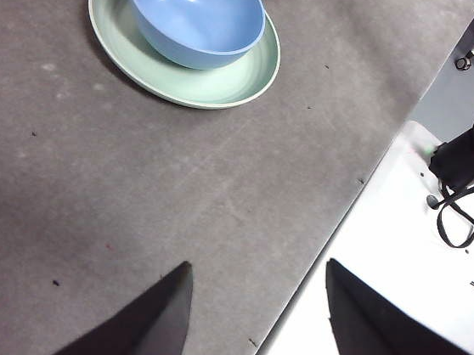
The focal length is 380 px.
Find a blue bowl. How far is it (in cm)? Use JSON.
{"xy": [201, 20], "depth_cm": 43.6}
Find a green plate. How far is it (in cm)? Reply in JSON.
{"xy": [230, 85], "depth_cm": 42.1}
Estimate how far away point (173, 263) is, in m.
0.32
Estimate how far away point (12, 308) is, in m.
0.26
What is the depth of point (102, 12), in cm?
37.1
